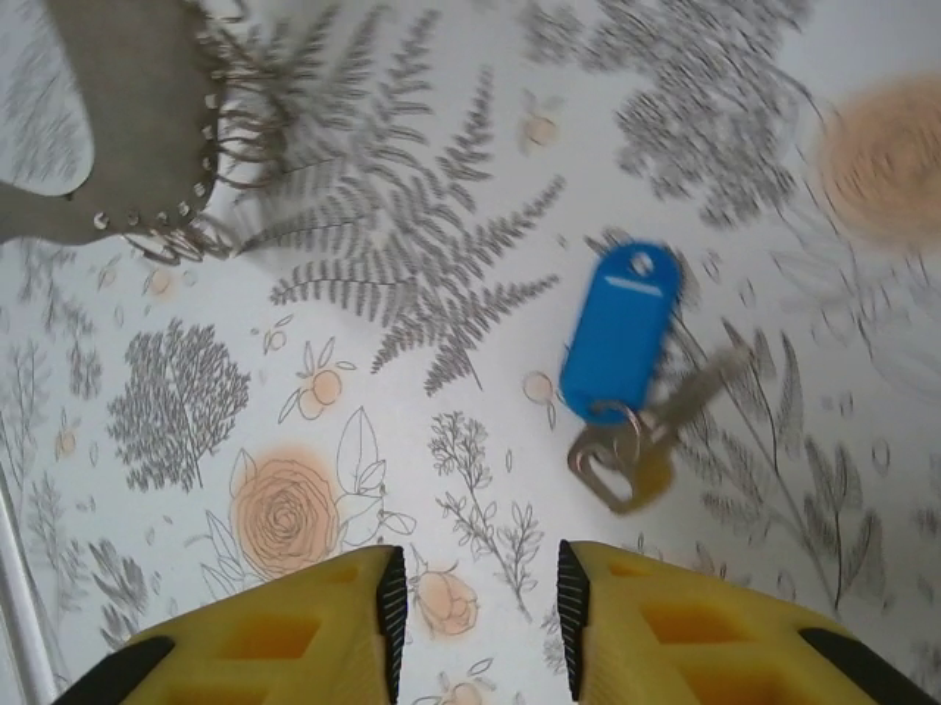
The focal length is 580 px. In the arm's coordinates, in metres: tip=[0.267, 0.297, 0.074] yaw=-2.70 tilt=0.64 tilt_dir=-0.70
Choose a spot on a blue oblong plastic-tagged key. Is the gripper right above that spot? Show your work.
Blue oblong plastic-tagged key: pixel (615, 345)
Where the gripper would land: (551, 515)
Offset right in the image ≈ 0.020 m
Offset up in the image ≈ 0.044 m
Image right, in the arm's axes = (cos(yaw), sin(yaw)) = (cos(-2.70), sin(-2.70)) = (-0.904, -0.427)
Image up, in the arm's axes = (-sin(yaw), cos(yaw)) = (0.427, -0.904)
Move = offset right × image right + offset up × image up = 0.020 × (-0.904, -0.427) + 0.044 × (0.427, -0.904) = (0.001, -0.048) m
Goal = tip + move = (0.267, 0.297) + (0.001, -0.048) = (0.268, 0.249) m
Distance to move = √(0.001² + (-0.048)²) = 0.048 m
Lined up (within 0.02 m)? 0.048 ≥ 0.02, so no
